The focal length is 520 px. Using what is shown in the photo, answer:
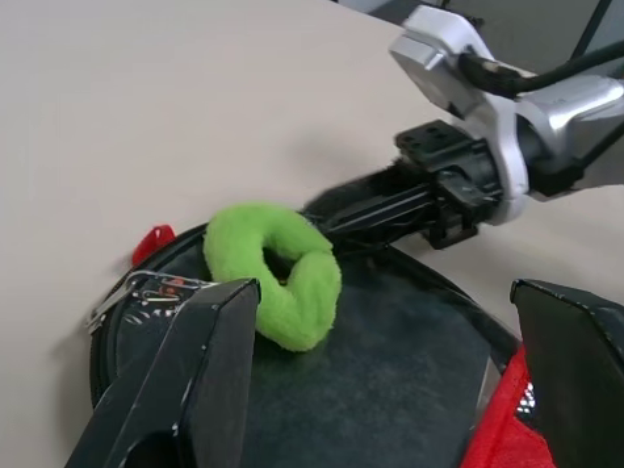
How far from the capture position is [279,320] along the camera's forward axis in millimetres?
223

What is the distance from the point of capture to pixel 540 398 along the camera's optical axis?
90 millimetres

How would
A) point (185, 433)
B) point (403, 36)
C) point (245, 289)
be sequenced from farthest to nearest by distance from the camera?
point (403, 36)
point (245, 289)
point (185, 433)

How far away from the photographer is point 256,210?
9.75 inches

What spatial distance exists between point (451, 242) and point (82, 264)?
0.194 meters

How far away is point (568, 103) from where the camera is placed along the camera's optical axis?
0.877ft

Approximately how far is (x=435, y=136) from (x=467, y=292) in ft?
0.313

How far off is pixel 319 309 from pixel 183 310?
0.517 ft

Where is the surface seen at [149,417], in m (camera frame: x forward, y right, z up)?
(0.061, -0.019, -0.021)

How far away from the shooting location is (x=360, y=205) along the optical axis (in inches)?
10.57

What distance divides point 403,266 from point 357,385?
81mm

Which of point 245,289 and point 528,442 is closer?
point 245,289

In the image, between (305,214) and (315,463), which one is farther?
(305,214)

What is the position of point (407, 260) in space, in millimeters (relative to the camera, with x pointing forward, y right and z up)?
(286, 54, -15)

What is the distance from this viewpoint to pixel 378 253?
0.938 ft

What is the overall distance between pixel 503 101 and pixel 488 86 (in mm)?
16

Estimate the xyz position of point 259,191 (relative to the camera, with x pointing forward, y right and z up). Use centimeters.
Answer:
(34.7, -3.4, 2.8)

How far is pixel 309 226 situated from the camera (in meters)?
0.254

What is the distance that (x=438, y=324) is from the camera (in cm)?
26.3

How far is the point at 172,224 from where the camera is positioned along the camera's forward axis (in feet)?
0.996

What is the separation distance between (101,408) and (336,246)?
0.209 meters

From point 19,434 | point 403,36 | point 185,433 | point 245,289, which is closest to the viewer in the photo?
point 185,433
